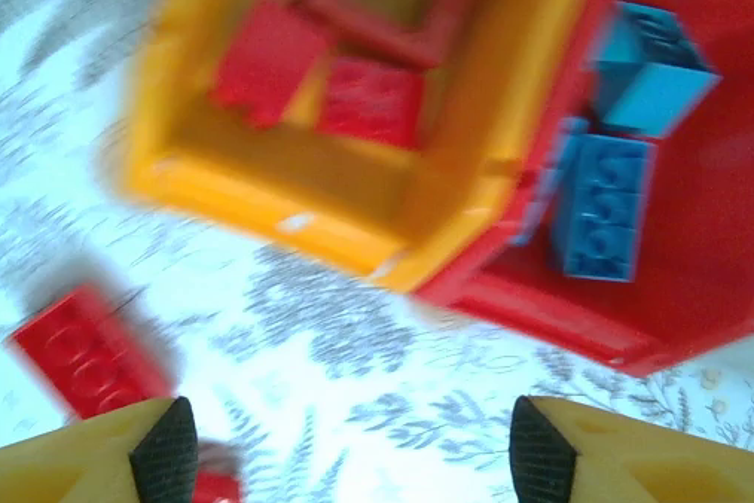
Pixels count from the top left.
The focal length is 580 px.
Is the red plastic bin @ (x=561, y=317) to the left or right of the yellow-orange plastic bin @ (x=250, y=189) in the image?
Answer:
Right.
To reach the yellow-orange plastic bin @ (x=250, y=189) in this image, which way should the red plastic bin @ (x=561, y=317) go vertically?
Answer:
Up.
Determine whether a 6 cm forward translation of the gripper leaves the fingertips short of the point level with the yellow-orange plastic bin @ (x=250, y=189).
Answer:
Yes.
